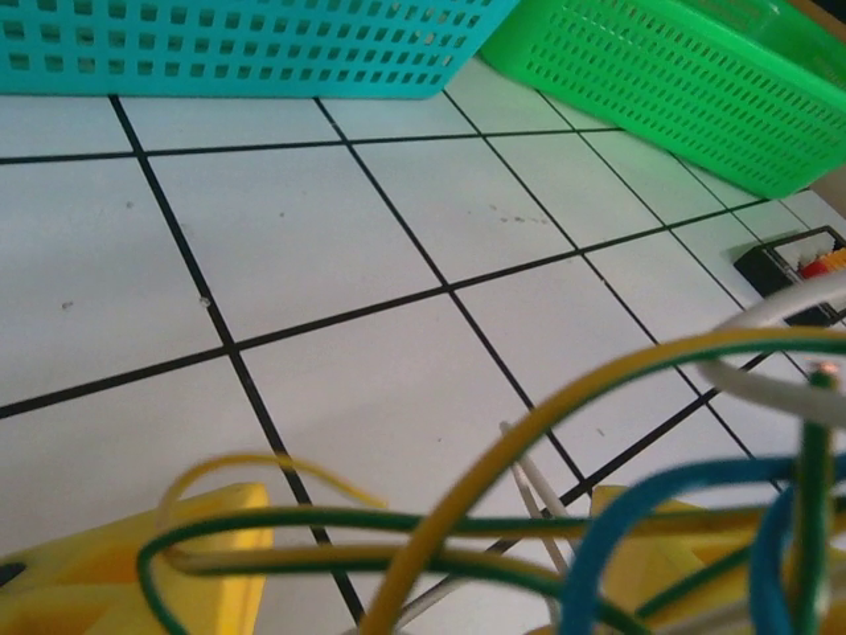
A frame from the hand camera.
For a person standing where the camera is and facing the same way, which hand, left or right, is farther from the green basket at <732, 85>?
Left

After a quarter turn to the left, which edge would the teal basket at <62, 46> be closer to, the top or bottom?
Bottom

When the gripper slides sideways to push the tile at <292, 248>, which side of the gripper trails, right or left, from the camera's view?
Right

